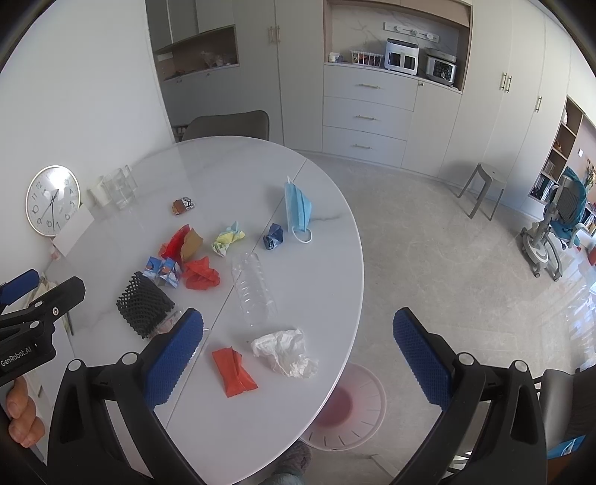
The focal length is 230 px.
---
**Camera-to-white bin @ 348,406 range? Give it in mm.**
591

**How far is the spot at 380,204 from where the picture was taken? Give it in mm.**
1691

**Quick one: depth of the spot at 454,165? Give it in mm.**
1699

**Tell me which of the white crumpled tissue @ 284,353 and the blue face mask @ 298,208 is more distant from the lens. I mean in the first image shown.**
blue face mask

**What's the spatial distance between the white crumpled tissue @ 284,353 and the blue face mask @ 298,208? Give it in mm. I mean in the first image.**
311

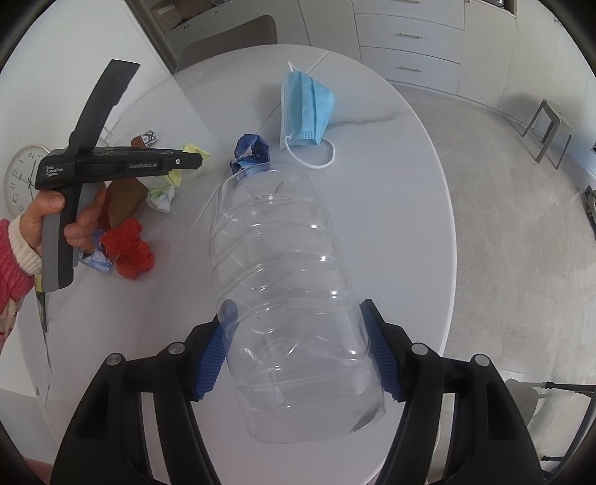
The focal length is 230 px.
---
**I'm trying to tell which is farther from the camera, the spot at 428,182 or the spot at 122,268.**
spot at 122,268

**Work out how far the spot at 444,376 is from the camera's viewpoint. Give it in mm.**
62

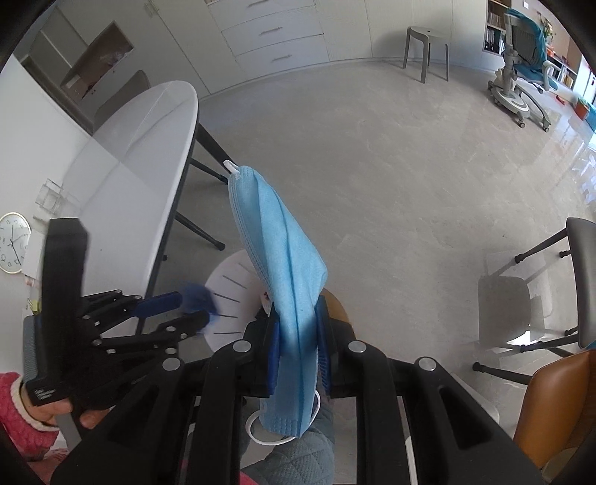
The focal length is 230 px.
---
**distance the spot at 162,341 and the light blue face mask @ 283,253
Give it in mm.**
107

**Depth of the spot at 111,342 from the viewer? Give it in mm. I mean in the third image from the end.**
343

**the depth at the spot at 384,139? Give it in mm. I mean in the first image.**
1817

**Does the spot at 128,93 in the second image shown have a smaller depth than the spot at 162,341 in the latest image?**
no

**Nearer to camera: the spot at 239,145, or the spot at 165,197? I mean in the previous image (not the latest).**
spot at 239,145

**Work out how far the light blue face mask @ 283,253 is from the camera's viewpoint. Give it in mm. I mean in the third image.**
116

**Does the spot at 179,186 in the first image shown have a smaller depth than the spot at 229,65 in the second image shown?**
no

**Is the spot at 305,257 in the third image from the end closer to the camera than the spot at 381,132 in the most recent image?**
yes

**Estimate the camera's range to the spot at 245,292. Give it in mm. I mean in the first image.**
427

